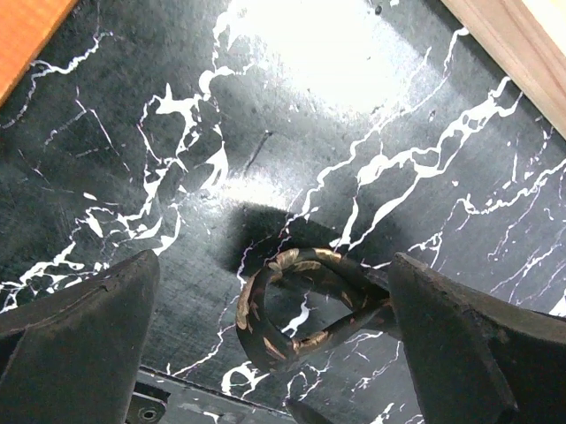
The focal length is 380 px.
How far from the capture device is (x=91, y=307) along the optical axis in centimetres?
9.5

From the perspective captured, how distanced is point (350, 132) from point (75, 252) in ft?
0.53

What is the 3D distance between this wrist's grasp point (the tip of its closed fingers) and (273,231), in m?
0.07

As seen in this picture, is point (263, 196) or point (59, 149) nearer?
point (59, 149)

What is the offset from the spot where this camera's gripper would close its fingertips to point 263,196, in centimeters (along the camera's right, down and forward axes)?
(-0.7, -2.8, 6.3)

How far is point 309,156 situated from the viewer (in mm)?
209

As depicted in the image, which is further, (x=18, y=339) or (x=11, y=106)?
(x=11, y=106)

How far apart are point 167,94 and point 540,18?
0.16 metres

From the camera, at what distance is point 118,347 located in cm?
11.1

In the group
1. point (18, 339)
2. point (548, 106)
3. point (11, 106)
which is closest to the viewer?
point (18, 339)

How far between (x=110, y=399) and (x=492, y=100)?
0.23 metres

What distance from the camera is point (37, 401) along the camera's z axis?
0.07 meters

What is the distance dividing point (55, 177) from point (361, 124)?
15.8 cm

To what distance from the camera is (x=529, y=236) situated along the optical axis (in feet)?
0.88

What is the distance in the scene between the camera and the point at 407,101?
0.680ft

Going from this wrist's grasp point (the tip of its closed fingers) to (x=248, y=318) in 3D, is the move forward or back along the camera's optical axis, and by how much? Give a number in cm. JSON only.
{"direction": "forward", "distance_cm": 3.2}

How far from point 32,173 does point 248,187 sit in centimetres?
10.6

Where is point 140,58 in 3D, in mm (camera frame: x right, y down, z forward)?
(-64, -69, 172)

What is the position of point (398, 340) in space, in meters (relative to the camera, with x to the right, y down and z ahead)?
(0.086, 0.096, 0.283)

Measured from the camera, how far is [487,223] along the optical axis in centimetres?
25.5

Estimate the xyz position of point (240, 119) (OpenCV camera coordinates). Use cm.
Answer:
(-2.2, -4.6, 19.3)

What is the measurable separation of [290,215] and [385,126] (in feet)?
0.23

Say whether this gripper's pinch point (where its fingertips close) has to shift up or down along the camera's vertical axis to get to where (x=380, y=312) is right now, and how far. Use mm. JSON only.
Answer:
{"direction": "down", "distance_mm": 39}

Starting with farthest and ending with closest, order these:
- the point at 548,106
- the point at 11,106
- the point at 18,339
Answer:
the point at 548,106
the point at 11,106
the point at 18,339

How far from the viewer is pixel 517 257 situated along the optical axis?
0.27 m

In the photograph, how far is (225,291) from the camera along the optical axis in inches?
9.17

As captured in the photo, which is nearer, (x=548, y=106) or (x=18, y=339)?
(x=18, y=339)
